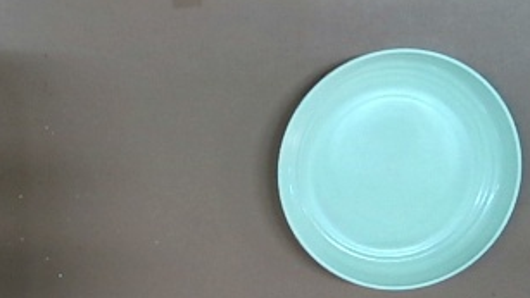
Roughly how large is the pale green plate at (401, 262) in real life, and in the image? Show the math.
Real span: about 20.1 cm
Edges: (277, 169), (522, 169)
Apparent span = 522 - 277 = 245 px
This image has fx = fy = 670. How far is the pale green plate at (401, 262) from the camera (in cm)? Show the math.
Depth = focal length * real span / apparent span = 670 * 20.1 / 245 = 55.0 cm
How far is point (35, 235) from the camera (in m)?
0.570
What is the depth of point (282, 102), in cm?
55.8
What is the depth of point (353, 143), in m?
0.554
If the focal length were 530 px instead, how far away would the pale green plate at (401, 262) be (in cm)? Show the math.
Depth = focal length * real span / apparent span = 530 * 20.1 / 245 = 43.5 cm
